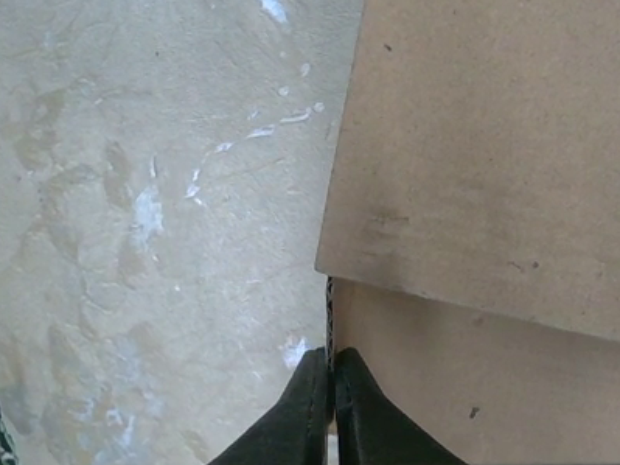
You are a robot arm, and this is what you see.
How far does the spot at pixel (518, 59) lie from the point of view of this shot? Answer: 0.095m
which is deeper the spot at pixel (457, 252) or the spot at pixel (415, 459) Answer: the spot at pixel (457, 252)
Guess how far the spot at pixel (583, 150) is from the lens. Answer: 0.096m
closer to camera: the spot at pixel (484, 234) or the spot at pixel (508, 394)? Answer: the spot at pixel (484, 234)
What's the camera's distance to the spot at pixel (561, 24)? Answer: 0.093m
